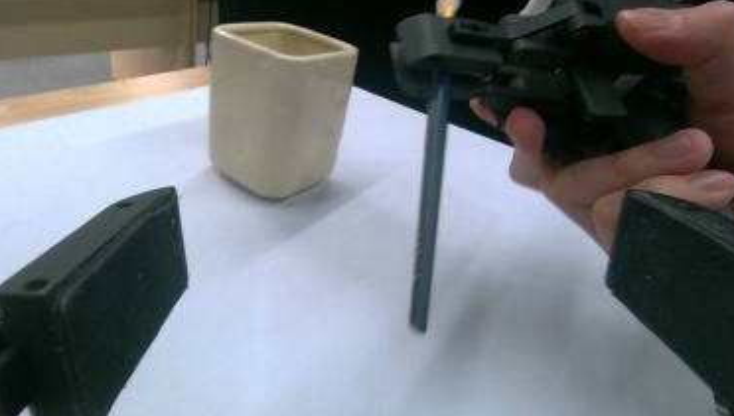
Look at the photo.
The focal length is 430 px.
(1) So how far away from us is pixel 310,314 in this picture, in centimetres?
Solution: Around 23.7 centimetres.
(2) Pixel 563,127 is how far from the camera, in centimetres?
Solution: Maybe 19.7 centimetres.
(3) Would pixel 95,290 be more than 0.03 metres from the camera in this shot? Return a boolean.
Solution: True
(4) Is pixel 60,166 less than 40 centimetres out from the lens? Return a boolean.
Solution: True
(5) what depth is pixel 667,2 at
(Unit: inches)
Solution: 7.2 inches from the camera.
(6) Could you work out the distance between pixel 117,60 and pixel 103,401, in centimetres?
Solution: Just about 221.2 centimetres.
